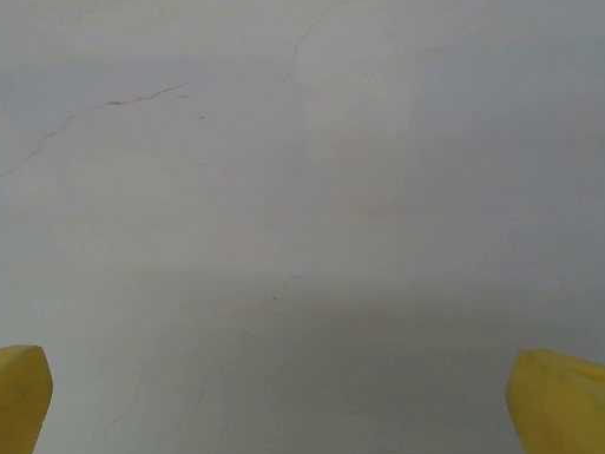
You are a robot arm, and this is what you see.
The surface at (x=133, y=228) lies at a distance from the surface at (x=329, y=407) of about 0.12 m.
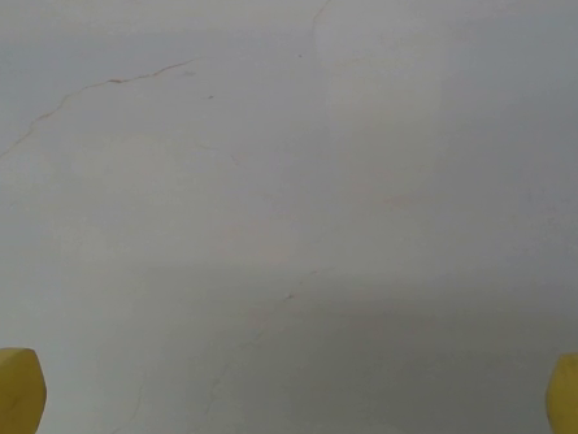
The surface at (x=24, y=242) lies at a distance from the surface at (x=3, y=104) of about 0.10 m.
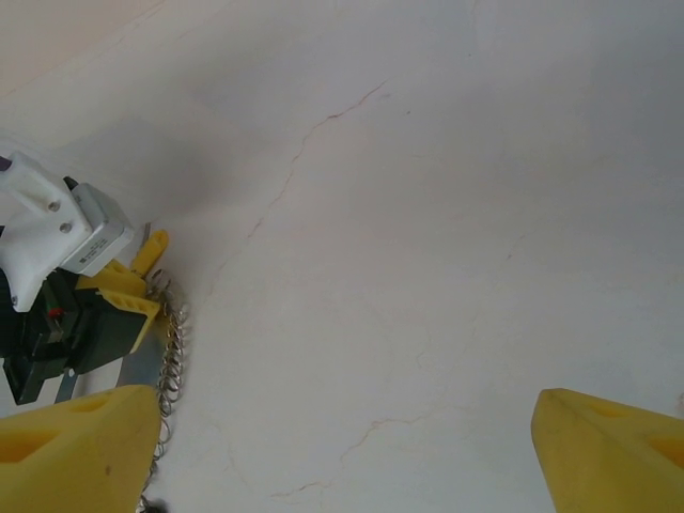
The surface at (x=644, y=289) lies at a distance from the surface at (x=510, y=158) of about 0.09 m.
